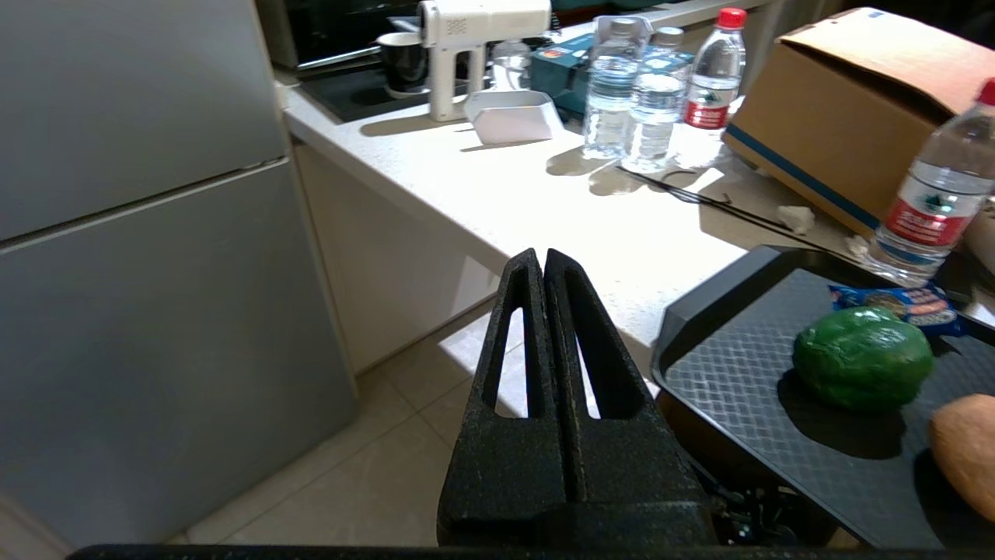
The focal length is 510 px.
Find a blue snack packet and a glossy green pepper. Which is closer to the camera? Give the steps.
Blue snack packet: at (920, 306), depth ≈ 47.5 cm
Glossy green pepper: at (861, 360), depth ≈ 40.3 cm
Comparison: 40.3 < 47.5
Closer: glossy green pepper
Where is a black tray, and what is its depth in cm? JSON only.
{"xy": [855, 460], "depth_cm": 38.5}
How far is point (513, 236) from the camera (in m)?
0.609
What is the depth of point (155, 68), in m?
0.698
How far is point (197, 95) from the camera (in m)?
0.748
